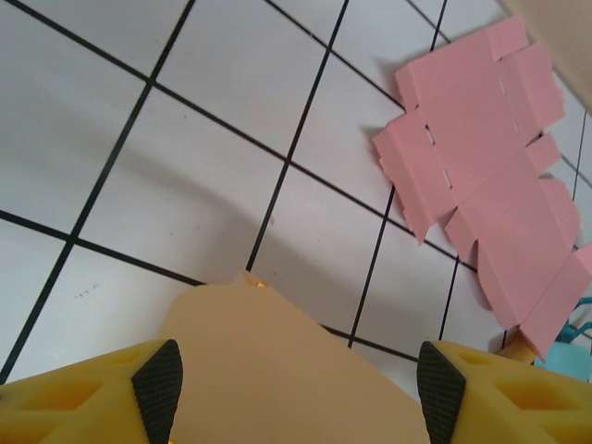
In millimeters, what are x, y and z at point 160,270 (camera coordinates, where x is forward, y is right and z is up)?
(211, -77, -27)

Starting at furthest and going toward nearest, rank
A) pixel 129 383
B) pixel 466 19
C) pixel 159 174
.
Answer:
1. pixel 466 19
2. pixel 159 174
3. pixel 129 383

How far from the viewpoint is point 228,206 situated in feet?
0.771

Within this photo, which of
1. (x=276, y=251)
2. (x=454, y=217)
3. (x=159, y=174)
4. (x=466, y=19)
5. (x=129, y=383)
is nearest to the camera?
(x=129, y=383)

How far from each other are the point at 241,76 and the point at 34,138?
127 mm

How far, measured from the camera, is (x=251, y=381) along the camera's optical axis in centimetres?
22.8

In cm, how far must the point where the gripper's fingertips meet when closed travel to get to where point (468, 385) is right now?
4.1

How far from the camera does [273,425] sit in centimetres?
23.1

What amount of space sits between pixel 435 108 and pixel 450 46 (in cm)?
6.8

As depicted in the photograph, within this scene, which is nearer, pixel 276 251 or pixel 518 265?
pixel 276 251

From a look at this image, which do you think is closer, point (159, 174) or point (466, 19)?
point (159, 174)

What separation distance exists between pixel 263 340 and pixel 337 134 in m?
0.161

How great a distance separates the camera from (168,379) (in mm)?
87

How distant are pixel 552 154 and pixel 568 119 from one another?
88mm

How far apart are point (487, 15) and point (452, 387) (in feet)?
1.486

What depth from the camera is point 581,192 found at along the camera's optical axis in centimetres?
48.8

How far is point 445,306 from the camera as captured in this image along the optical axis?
0.335 metres

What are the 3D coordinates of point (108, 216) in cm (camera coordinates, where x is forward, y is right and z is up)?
(19.9, -10.2, 0.4)

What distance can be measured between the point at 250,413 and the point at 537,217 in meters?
0.379

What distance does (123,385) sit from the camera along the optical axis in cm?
6.8

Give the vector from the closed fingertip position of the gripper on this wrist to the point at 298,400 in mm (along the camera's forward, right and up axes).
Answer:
(148, 1, -83)

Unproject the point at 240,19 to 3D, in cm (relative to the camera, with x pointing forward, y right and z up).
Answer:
(24.6, -3.6, 13.8)

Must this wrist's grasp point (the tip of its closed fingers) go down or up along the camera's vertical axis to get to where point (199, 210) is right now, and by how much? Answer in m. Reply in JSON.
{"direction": "up", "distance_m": 0.043}

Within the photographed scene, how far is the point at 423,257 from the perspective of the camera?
12.75 inches

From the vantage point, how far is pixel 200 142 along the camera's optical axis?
0.227m

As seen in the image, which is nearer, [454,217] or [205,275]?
[205,275]

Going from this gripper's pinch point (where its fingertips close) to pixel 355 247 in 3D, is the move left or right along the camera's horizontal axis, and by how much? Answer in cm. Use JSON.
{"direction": "right", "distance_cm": 4.6}
